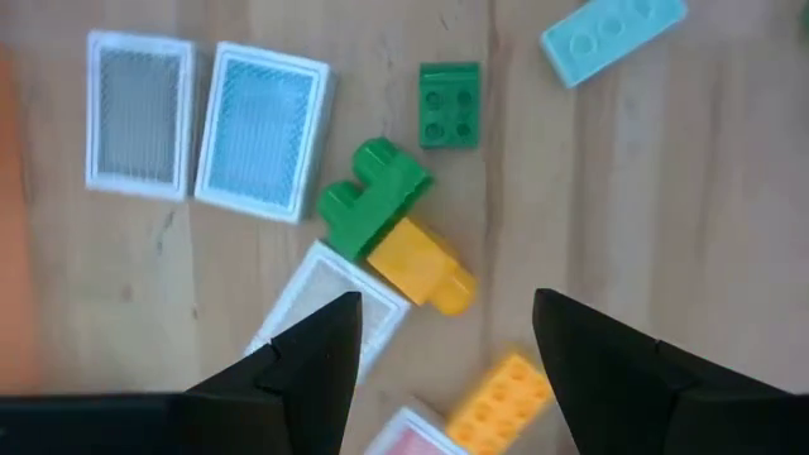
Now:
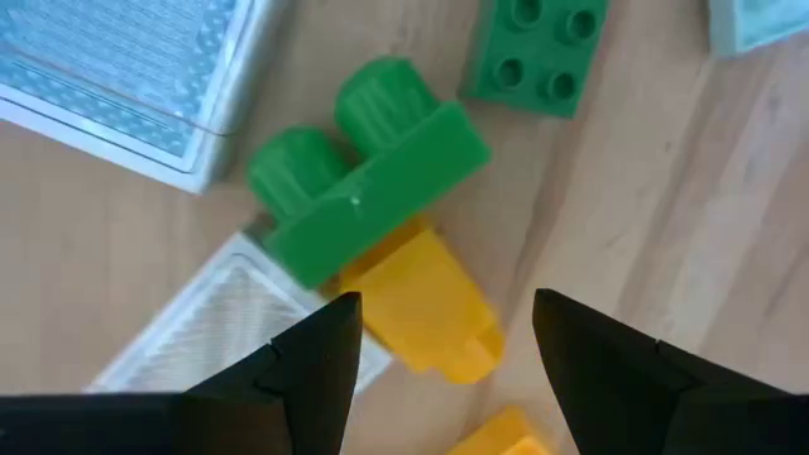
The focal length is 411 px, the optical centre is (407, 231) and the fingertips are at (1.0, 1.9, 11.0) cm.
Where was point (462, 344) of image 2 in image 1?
[444, 284]
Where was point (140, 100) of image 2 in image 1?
[267, 183]
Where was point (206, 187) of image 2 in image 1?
[299, 219]
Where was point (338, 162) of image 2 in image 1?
[357, 193]
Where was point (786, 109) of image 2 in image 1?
[639, 106]
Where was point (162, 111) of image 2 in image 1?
[276, 187]
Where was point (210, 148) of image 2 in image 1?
[299, 199]
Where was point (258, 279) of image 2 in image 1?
[329, 264]
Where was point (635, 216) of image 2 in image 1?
[558, 192]
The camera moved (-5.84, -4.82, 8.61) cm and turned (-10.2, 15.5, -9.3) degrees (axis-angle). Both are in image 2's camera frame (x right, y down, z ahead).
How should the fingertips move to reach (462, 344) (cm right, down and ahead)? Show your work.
In image 1: (444, 284)
Lens distortion: small
With the camera's turn undone = (444, 284) rotated by (10.2, -15.5, 9.3) degrees = (329, 207)
Disparity in y = 207 - 344 = -137 px
Pixels from centre = 207 - 231 = -24 px
Depth = (focal length · move down - pixels from centre · move ahead) / disparity = (411 · (-4.82) - (-24) · 8.61) / (-137) = (-1981.02 - (-206.64)) / (-137) = -1774.38 / (-137) = 13.0 cm
Right of the camera = (x - centre x) · depth / focal length = (462 - 407) · 13.0 / 411 = 1.7 cm
Down from the camera = (y - centre y) · depth / focal length = (344 - 231) · 13.0 / 411 = 3.6 cm
Offset = (right, down, depth) - fingertips = (1.7, 3.6, 13.0) - (1.0, 1.9, 11.0) = (0.7, 1.7, 2.0) cm
Is that point where the fingertips would close? no
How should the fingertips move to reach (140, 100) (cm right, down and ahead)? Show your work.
In image 1: (267, 183)
Lens distortion: small
With the camera's turn undone = (267, 183) rotated by (10.2, -15.5, 9.3) degrees = (135, 56)
Disparity in y = 56 - 100 = -44 px
Pixels from centre = 56 - 231 = -175 px
Depth = (focal length · move down - pixels from centre · move ahead) / disparity = (411 · (-4.82) - (-175) · 8.61) / (-44) = (-1981.02 - (-1506.75)) / (-44) = -474.27 / (-44) = 10.8 cm
Right of the camera = (x - centre x) · depth / focal length = (140 - 407) · 10.8 / 411 = -7.0 cm
Down from the camera = (y - centre y) · depth / focal length = (100 - 231) · 10.8 / 411 = -3.4 cm
Offset = (right, down, depth) - fingertips = (-7.0, -3.4, 10.8) - (1.0, 1.9, 11.0) = (-8.0, -5.3, -0.2) cm
Is that point where the fingertips would close? no
